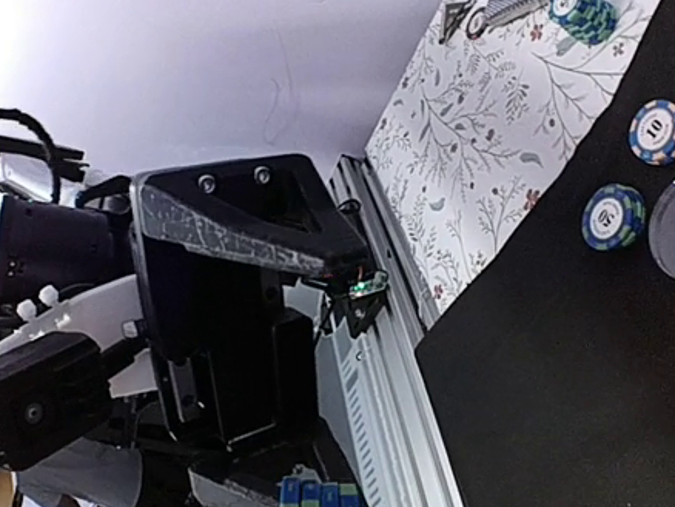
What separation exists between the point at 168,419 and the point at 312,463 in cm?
6.4

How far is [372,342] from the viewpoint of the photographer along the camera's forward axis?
1.820 ft

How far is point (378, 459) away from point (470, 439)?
13.9 centimetres

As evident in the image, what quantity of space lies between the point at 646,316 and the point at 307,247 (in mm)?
222

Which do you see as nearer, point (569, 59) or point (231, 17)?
point (569, 59)

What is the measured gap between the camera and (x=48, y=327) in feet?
0.568

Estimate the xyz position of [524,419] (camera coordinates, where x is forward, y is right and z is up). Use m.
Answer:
(0.319, 0.124, -0.108)

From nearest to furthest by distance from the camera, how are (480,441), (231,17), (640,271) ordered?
1. (640,271)
2. (480,441)
3. (231,17)

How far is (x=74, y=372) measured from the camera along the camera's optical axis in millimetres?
159

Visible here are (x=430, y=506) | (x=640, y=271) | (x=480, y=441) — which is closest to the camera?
(x=640, y=271)

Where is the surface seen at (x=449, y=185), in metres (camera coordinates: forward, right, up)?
(0.498, 0.108, 0.066)

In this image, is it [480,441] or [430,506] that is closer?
[480,441]

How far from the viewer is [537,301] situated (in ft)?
1.113

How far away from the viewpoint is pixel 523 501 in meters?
0.298

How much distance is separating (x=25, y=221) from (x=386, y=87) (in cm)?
61.2

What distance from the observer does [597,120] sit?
12.97 inches

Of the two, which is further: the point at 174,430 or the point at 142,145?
the point at 142,145

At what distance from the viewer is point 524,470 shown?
306 mm

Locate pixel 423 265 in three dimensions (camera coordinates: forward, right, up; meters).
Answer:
(0.505, 0.083, -0.012)

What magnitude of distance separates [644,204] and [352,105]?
53.4 centimetres

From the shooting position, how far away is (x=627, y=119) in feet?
0.990

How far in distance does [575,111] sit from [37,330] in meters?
0.366

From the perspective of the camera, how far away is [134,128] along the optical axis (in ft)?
2.355
